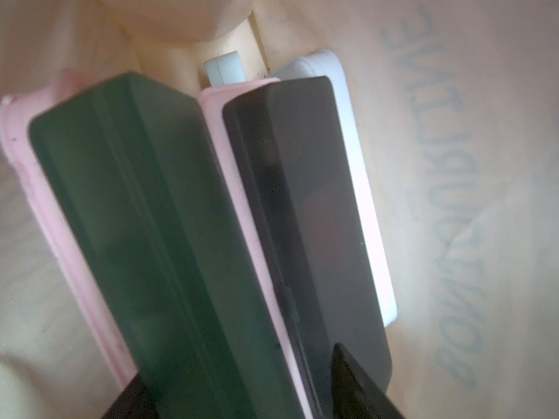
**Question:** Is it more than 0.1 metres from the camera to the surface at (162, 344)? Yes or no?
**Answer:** No.

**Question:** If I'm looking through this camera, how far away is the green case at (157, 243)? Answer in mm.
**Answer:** 60 millimetres.

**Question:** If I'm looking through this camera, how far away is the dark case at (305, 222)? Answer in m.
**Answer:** 0.112 metres.

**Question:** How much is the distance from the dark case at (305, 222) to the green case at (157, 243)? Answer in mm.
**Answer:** 64 millimetres.

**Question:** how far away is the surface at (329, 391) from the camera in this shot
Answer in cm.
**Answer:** 11.8 centimetres.

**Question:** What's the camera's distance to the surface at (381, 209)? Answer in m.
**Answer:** 0.200 metres.

